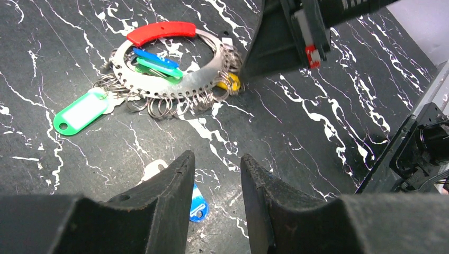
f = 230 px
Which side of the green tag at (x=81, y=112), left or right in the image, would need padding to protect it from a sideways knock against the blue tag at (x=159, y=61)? right
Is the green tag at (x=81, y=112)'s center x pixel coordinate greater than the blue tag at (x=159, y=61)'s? no
